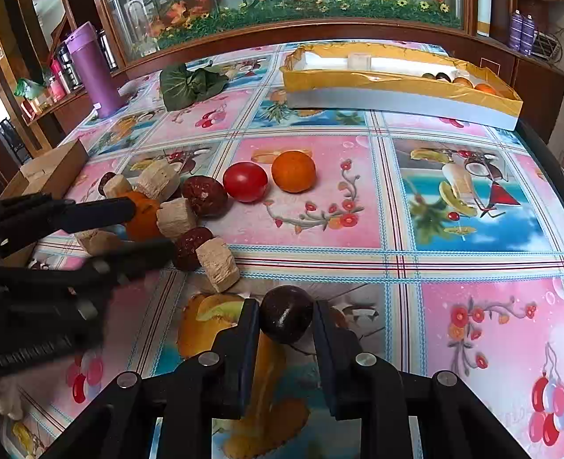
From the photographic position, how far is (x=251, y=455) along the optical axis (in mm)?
94

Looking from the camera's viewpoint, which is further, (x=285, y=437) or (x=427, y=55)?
(x=427, y=55)

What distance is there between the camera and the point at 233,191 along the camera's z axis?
191mm

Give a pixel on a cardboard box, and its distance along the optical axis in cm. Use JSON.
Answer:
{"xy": [53, 172], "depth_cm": 25.0}

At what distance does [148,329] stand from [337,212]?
0.147m

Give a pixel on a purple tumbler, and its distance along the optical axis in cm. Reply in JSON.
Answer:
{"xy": [93, 68], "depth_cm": 37.4}

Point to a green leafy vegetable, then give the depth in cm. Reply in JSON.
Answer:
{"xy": [190, 86], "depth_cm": 36.3}

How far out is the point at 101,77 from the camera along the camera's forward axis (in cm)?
40.0

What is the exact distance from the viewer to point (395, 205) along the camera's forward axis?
0.591ft

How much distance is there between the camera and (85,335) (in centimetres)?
7.5

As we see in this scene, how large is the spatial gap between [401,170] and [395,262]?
0.296 feet

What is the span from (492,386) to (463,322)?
0.042 m

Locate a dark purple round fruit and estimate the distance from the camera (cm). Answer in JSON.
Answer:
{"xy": [287, 314], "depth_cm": 10.9}

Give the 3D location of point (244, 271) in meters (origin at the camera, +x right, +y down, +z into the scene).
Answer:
(-0.023, 0.026, 0.165)

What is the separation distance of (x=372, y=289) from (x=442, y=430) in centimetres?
10.1

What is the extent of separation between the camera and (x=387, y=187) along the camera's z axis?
7.57 inches

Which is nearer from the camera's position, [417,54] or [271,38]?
[417,54]

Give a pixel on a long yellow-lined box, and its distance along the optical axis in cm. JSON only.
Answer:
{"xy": [402, 101], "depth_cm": 24.8}

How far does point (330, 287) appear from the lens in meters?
0.149

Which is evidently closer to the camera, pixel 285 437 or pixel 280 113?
pixel 285 437

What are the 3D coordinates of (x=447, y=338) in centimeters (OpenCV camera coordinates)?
(8.8, 5.7, 11.6)

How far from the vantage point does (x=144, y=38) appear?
41.99 inches
